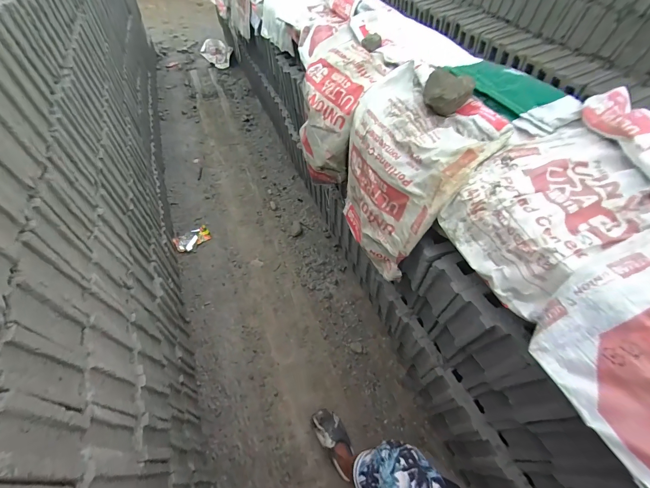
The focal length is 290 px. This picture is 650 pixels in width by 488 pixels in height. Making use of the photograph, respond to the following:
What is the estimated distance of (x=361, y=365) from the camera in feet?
4.63

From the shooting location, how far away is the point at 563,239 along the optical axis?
508 millimetres

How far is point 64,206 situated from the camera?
713mm

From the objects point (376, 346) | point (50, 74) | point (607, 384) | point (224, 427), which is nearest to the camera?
point (607, 384)

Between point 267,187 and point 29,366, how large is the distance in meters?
1.87

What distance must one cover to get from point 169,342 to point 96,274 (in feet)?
1.65

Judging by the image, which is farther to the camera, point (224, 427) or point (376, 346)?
point (376, 346)

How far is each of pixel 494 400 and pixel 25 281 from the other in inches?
41.89

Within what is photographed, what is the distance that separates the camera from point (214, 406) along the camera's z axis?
1272 mm

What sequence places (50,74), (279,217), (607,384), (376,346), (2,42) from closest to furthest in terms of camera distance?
(607,384)
(2,42)
(50,74)
(376,346)
(279,217)

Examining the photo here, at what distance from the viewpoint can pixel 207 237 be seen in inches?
74.46

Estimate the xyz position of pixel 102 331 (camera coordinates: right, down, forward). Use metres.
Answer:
(-0.534, 0.209, 0.685)

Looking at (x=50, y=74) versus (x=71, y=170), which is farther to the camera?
(x=50, y=74)

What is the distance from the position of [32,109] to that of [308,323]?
1.29 m

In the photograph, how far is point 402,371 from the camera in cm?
138.1

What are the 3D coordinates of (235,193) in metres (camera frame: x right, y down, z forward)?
(-0.687, -0.382, 2.181)

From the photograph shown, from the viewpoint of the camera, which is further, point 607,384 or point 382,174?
point 382,174

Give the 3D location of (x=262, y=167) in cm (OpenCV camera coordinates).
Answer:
(-52.9, -64.0, 240.1)

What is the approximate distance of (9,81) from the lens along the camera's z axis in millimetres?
664

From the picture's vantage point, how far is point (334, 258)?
180.4cm

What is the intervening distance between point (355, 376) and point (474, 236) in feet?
3.36

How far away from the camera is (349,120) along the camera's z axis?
92.1 centimetres

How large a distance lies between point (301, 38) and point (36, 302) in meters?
1.24
